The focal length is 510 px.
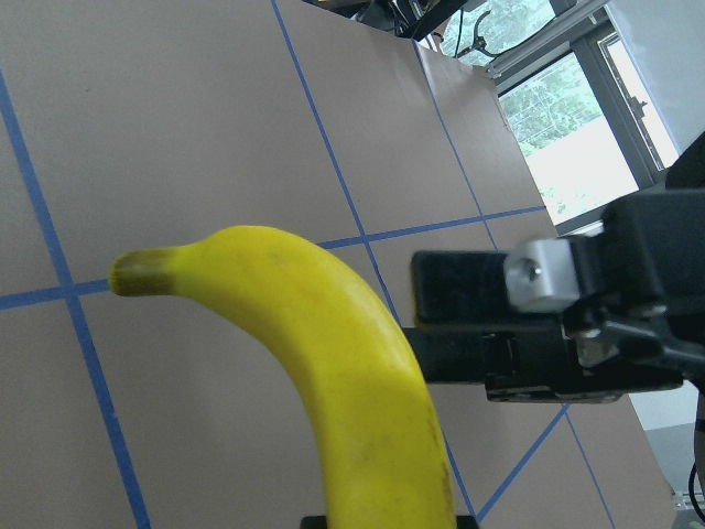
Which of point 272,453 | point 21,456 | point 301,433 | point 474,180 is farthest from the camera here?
point 474,180

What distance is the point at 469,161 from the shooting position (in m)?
1.057

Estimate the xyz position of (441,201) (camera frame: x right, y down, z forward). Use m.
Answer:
(0.157, -0.116, 0.905)

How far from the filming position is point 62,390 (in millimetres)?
372

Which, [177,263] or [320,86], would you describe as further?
[320,86]

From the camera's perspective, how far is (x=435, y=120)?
100.5 cm

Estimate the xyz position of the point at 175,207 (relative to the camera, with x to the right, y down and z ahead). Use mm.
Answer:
(-172, -57, 498)

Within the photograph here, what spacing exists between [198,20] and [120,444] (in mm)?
488

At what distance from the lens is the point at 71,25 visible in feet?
1.585

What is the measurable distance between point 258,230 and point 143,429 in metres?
0.292

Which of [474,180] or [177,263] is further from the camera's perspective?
[474,180]

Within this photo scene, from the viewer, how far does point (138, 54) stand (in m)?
0.530

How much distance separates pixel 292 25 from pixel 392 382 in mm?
725

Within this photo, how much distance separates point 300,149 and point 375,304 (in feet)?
1.738

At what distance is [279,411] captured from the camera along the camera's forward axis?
19.78 inches

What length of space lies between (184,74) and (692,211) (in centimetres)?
55.2

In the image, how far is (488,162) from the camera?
1.130 metres

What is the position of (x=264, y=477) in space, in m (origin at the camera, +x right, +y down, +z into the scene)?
(-0.080, 0.192, 0.466)

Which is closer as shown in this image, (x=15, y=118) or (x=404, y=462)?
(x=404, y=462)

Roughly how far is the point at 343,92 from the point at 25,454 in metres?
0.636

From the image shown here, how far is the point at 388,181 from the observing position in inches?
31.47

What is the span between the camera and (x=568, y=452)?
0.919m

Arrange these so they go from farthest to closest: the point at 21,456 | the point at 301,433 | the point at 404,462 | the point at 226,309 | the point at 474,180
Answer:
the point at 474,180 > the point at 301,433 > the point at 21,456 > the point at 226,309 > the point at 404,462
